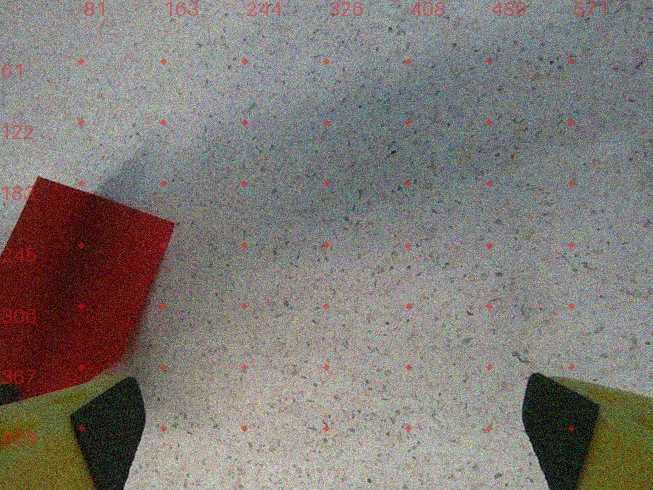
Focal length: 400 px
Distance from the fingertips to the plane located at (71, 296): 26.3 cm.
